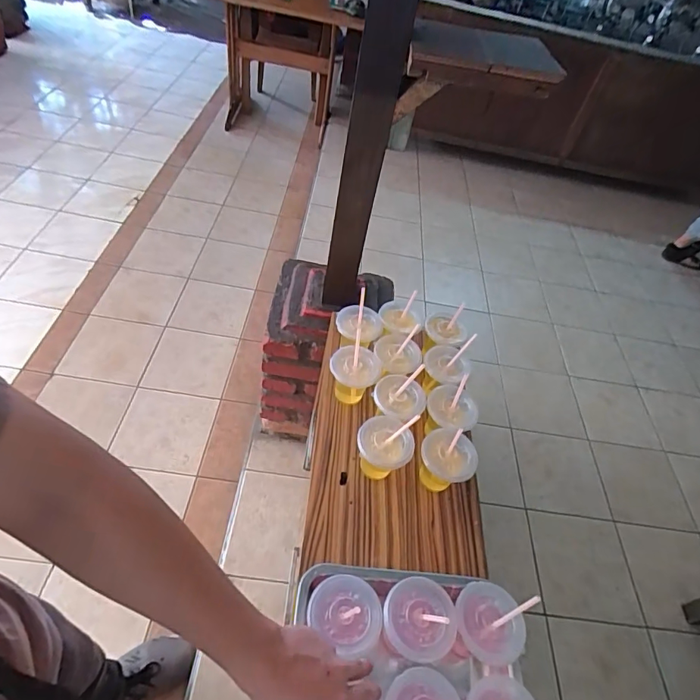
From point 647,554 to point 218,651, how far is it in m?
1.472

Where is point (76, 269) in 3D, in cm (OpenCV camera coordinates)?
(-114.8, -33.9, 190.7)

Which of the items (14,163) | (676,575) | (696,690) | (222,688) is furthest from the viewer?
(14,163)

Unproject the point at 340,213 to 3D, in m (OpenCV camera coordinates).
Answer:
(-0.021, -0.302, 1.002)

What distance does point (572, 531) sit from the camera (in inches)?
55.18

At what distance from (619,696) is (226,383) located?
1.447 metres

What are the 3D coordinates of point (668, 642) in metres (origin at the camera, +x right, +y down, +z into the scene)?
(0.854, 0.785, 1.216)

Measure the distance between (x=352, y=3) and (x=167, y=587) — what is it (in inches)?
109.72

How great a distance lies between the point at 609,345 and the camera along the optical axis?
2002mm

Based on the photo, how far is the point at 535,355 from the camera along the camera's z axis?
1.877m

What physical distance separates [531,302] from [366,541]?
168.7 centimetres

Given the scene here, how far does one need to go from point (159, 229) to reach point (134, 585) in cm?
203.1

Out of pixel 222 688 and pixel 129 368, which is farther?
pixel 129 368

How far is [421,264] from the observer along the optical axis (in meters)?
2.159

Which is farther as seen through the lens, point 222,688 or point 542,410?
point 542,410

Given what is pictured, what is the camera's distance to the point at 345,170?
0.913m

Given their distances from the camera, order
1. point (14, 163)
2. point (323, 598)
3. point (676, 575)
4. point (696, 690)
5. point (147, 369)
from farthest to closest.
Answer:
1. point (14, 163)
2. point (147, 369)
3. point (676, 575)
4. point (696, 690)
5. point (323, 598)

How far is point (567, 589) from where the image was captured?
128.0 cm

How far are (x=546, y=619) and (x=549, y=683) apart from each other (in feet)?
0.471

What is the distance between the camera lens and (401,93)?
0.787 m

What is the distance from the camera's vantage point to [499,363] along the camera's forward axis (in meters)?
1.812

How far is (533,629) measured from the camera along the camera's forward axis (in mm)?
1207
